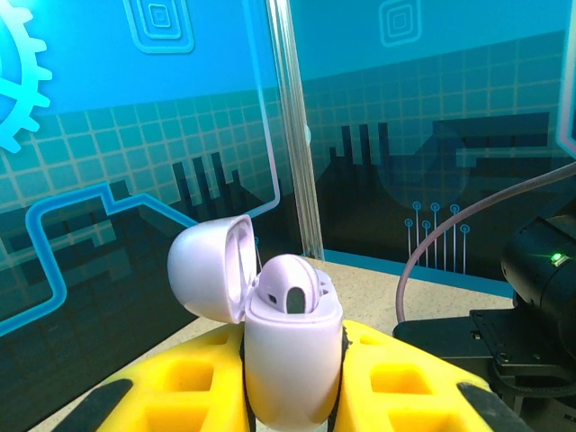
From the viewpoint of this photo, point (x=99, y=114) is 52.0 centimetres away.
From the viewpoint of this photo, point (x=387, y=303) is 62.5 centimetres away.
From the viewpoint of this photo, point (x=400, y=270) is 74.9 centimetres away.
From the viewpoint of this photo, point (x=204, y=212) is 67.5 centimetres away.
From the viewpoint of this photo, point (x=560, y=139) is 52.4 centimetres away.
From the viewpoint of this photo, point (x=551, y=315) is 16.7 centimetres away.
